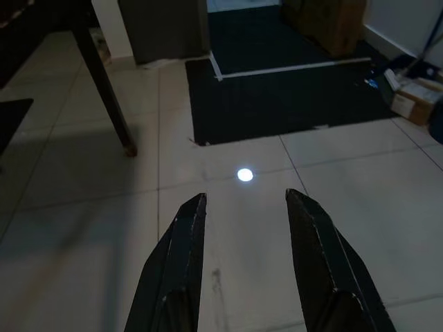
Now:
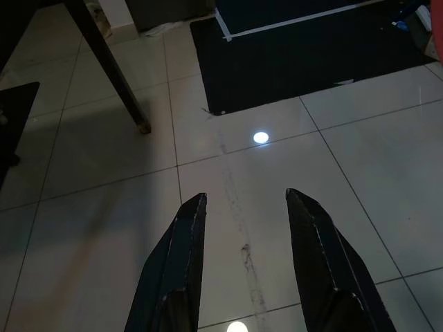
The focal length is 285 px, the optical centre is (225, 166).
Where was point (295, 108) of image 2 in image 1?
[274, 146]
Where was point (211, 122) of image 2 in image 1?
[195, 152]
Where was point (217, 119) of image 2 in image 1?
[201, 149]
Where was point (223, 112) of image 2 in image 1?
[207, 143]
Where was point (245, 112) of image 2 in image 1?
[228, 145]
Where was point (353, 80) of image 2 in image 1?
[328, 126]
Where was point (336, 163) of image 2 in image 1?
hidden
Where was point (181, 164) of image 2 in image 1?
[162, 188]
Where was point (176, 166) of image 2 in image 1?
[158, 189]
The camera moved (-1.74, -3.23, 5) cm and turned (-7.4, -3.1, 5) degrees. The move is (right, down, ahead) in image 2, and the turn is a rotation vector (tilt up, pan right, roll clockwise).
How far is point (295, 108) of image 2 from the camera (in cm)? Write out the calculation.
Same point in image 1: (274, 146)
Lens distortion: small
Without the rotation = (274, 146) rotated by (7.4, 3.1, -5) degrees = (287, 103)
Shift in x = 287 - 295 = -8 px, too small to triangulate
Depth ~ 112.7 cm
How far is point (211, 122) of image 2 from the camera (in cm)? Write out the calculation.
Same point in image 1: (195, 152)
Lens distortion: small
Without the rotation = (195, 152) rotated by (7.4, 3.1, -5) degrees = (207, 117)
Shift in y = 117 - 122 = -5 px, too small to triangulate
Depth ~ 116.0 cm
